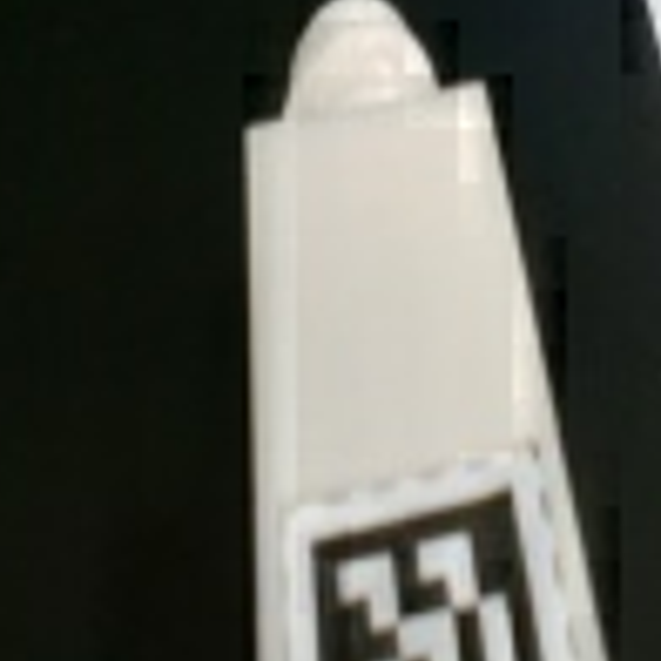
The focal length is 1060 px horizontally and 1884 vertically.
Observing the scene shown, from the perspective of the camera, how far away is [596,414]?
150mm

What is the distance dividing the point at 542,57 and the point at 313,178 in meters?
0.078

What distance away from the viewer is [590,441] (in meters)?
0.148

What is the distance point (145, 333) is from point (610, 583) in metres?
0.075

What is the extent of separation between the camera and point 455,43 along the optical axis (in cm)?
19.9

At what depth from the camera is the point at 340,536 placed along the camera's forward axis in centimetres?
10.3

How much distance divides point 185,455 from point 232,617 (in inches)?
0.79

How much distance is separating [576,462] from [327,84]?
0.150ft

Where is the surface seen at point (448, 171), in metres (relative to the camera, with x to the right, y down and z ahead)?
(0.014, -0.011, 0.129)

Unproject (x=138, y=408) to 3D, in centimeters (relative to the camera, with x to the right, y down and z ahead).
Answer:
(-2.8, 0.6, 16.1)

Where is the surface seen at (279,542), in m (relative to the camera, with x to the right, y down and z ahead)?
(-0.005, 0.011, 0.104)

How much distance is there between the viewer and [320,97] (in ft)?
0.484

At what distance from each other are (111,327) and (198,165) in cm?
2.7

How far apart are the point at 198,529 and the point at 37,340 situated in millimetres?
37

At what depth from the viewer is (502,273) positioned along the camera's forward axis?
119 millimetres

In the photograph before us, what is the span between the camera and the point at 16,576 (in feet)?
0.485

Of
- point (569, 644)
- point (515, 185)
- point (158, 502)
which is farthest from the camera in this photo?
point (515, 185)

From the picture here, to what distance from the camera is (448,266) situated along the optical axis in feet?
0.394

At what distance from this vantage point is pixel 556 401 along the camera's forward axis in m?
0.152

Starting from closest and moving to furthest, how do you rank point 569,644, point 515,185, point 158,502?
point 569,644 < point 158,502 < point 515,185

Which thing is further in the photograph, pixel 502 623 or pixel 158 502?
pixel 158 502

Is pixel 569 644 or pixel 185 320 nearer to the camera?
pixel 569 644
